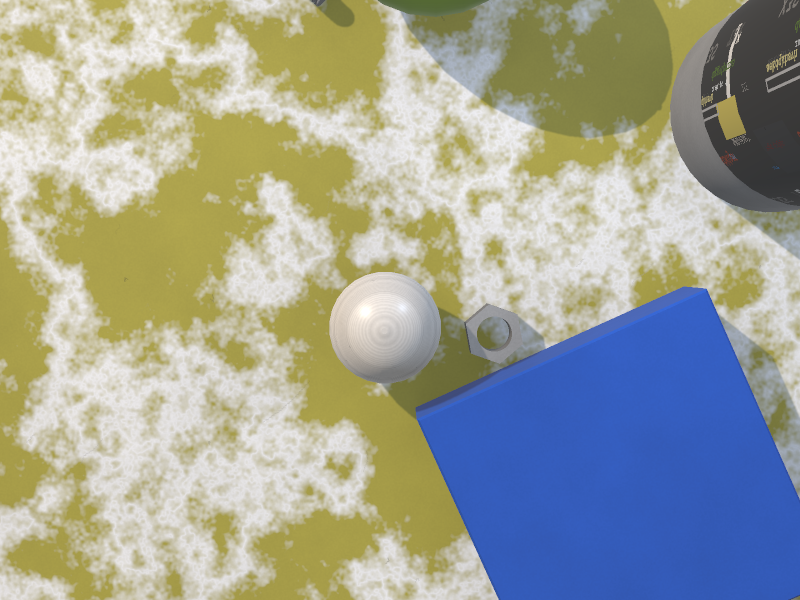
> Between the point at <769, 130> and the point at <231, 493>, what's closest to the camera?
the point at <769, 130>
> how far the ball near <385, 327> from the nut near <508, 345>
Give it in centimetres.
5.4 cm
> What's the depth to the nut near <508, 345> (centimetres)?
38.4 cm
> How far away from the viewer does the ball near <385, 327> sit (centimetres)?
35.4 cm
